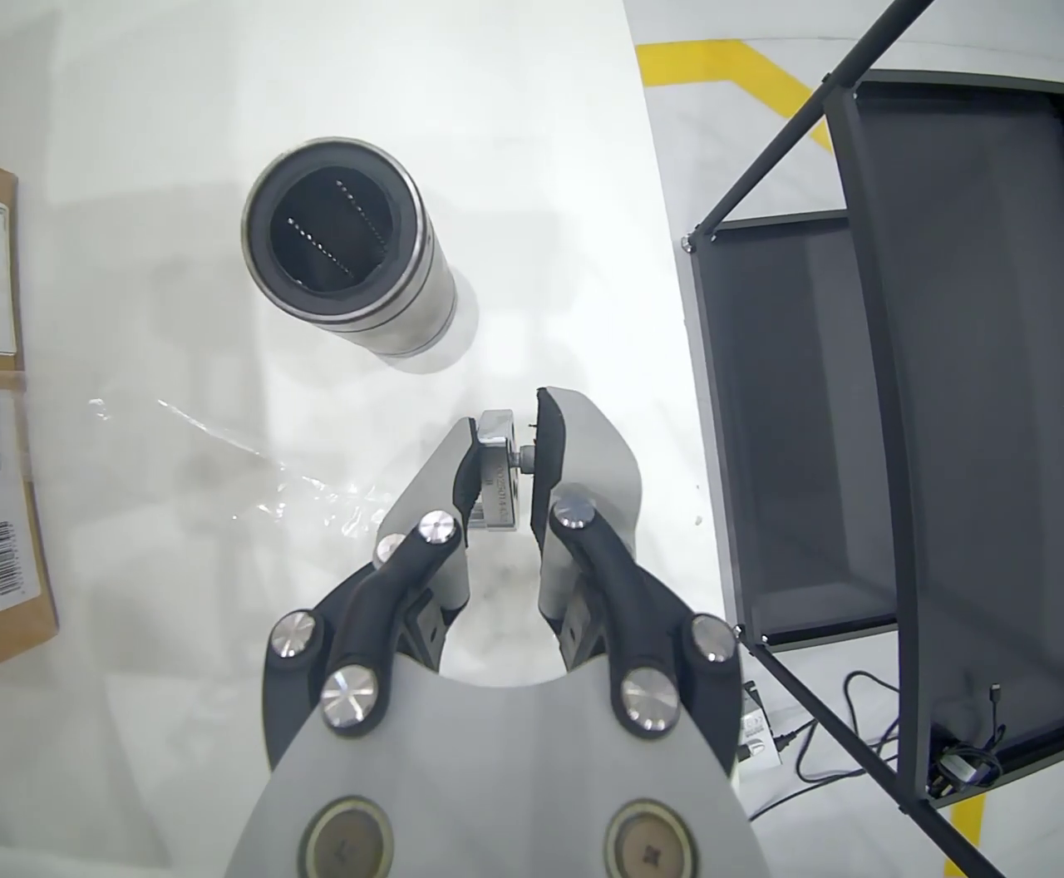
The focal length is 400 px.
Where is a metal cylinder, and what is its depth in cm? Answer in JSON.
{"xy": [337, 236], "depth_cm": 13.4}
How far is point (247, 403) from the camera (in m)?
0.173
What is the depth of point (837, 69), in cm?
35.6
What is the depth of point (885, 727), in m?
0.747
